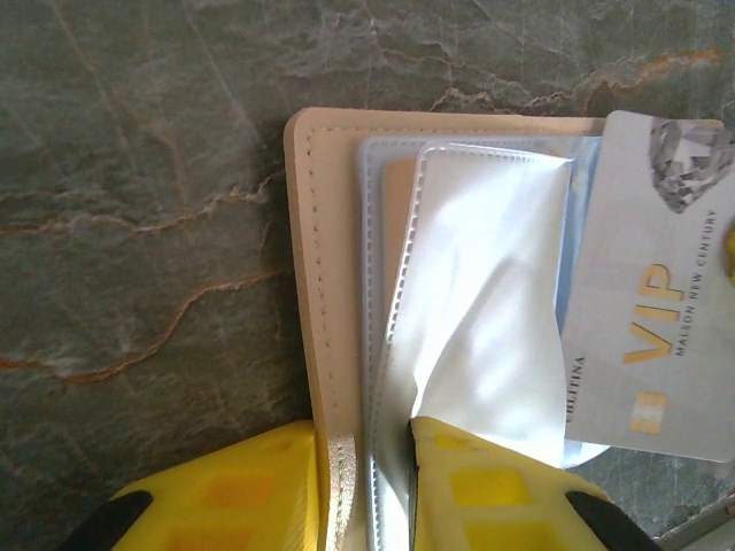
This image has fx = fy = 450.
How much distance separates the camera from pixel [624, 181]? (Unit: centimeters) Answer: 11.3 cm
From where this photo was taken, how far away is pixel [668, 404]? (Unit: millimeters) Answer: 120 mm
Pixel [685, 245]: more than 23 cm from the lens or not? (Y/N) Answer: N
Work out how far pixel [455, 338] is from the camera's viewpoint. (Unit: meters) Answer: 0.097 m
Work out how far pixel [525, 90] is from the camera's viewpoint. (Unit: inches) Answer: 4.3 in
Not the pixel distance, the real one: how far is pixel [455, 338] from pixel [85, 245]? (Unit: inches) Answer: 2.8 in
